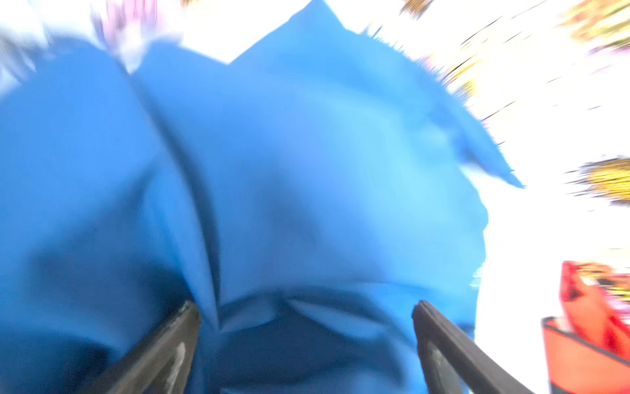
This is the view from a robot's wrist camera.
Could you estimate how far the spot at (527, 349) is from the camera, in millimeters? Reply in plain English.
Somewhere near 316 mm.

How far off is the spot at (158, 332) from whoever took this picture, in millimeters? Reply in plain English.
74 mm.

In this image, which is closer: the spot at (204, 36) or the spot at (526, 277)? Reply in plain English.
The spot at (204, 36) is the nearer one.

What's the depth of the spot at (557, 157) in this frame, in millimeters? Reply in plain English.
I'd say 399 mm.

